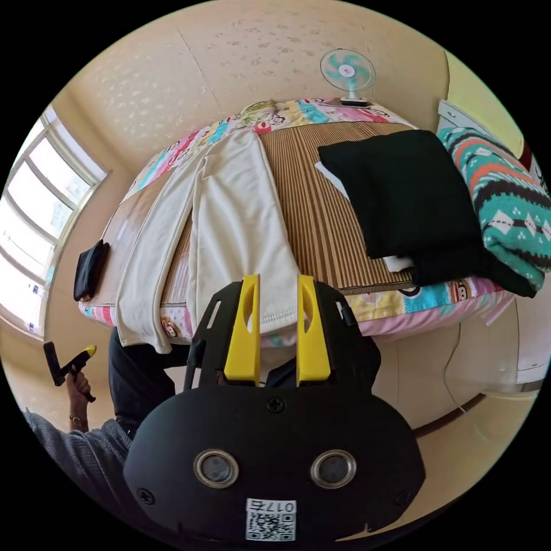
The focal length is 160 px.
**Question:** Straight-line distance, pixel [137, 284] to pixel [293, 249]? Give it in inches. Round it.
**Answer:** 20 inches

**Question:** If you measured straight from pixel [179, 262] to pixel [221, 379] with a ruler, what would you get? Give it in inches. Round it.
**Answer:** 17 inches

**Question:** Checking: how far is pixel [179, 262] from my camera right now? Give it in inches. Round it.
**Answer:** 15 inches

